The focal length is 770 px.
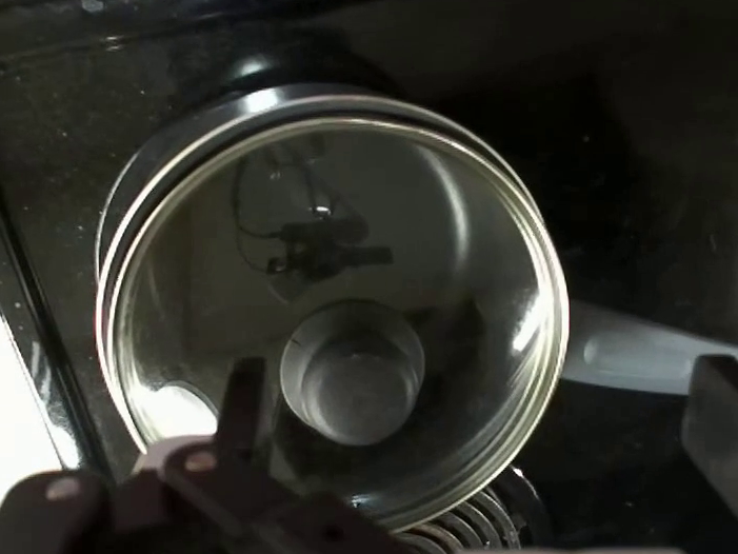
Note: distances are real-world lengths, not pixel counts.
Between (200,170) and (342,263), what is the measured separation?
0.13 meters

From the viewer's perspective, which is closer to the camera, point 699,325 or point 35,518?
point 35,518

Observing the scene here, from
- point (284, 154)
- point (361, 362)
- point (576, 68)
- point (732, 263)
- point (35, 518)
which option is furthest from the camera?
point (732, 263)

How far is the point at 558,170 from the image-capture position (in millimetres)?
424

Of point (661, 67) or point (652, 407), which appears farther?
point (652, 407)

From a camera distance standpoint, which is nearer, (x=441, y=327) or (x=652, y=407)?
(x=441, y=327)

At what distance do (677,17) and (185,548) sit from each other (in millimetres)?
386

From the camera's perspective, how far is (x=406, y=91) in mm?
391

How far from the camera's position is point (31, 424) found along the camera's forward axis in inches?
18.51

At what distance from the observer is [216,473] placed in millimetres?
110

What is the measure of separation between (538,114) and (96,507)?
0.35 metres

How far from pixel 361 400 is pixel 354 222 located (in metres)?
0.14

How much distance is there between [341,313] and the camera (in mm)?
292

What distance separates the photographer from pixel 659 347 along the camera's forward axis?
36.4 cm

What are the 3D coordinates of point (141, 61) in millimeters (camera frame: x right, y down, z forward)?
(-106, -100, 361)

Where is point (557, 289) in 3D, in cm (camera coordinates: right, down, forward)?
(7.9, 0.5, 32.9)

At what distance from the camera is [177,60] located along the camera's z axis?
364mm

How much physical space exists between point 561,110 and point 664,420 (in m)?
0.22

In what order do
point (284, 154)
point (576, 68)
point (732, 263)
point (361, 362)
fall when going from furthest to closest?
point (732, 263), point (576, 68), point (284, 154), point (361, 362)

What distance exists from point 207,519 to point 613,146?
14.67 inches

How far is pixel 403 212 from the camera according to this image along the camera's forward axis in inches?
15.64

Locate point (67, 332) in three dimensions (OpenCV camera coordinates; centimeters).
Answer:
(-15.9, 2.9, 40.1)

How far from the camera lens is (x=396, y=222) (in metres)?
0.40
